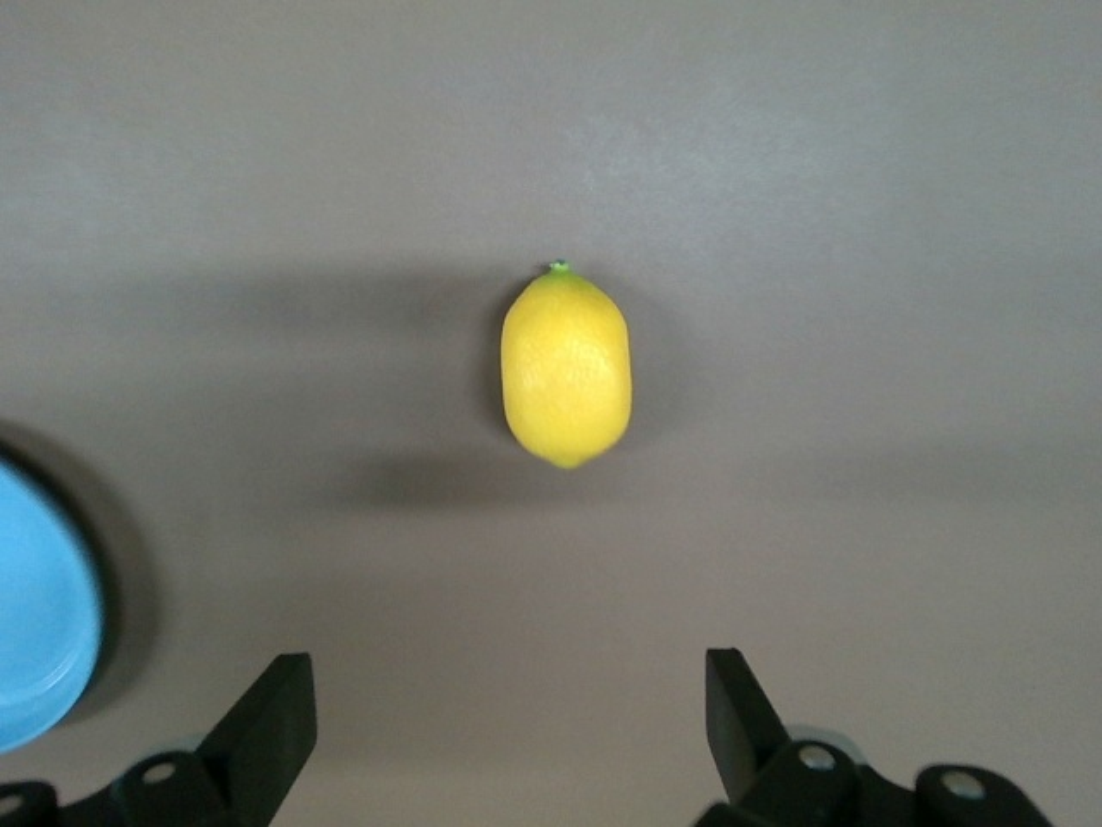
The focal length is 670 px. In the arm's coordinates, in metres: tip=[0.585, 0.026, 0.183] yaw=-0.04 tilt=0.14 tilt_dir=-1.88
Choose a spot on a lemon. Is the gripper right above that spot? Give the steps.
Lemon: pixel (563, 331)
Going straight down, the gripper lands at: (544, 441)
Error right in the picture ≈ 0.011 m
Error up in the picture ≈ 0.065 m
Picture right, in the arm's axes = (cos(yaw), sin(yaw)) = (cos(-0.04), sin(-0.04)) = (0.999, -0.040)
Picture up, in the arm's axes = (-sin(yaw), cos(yaw)) = (0.040, 0.999)
Move = error right * picture right + error up * picture up = 0.011 * (0.999, -0.040) + 0.065 * (0.040, 0.999) = (0.014, 0.064) m
New position = tip + move = (0.585, 0.026) + (0.014, 0.064) = (0.599, 0.090) m
Distance to move = sqrt(0.014^2 + 0.064^2) = 0.066 m
Lined up (within 0.02 m)? 0.066 >= 0.02, so no
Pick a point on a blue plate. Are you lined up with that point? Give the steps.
Blue plate: pixel (52, 602)
Going straight down, the gripper lands at: (544, 441)
Error right in the picture ≈ -0.273 m
Error up in the picture ≈ -0.089 m
Picture right, in the arm's axes = (cos(yaw), sin(yaw)) = (cos(-0.04), sin(-0.04)) = (0.999, -0.040)
Picture up, in the arm's axes = (-sin(yaw), cos(yaw)) = (0.040, 0.999)
Move = error right * picture right + error up * picture up = -0.273 * (0.999, -0.040) + (-0.089) * (0.040, 0.999) = (-0.276, -0.078) m
New position = tip + move = (0.585, 0.026) + (-0.276, -0.078) = (0.309, -0.052) m
Distance to move = sqrt((-0.276)^2 + (-0.078)^2) = 0.287 m
Lined up (within 0.02 m)? 0.287 >= 0.02, so no
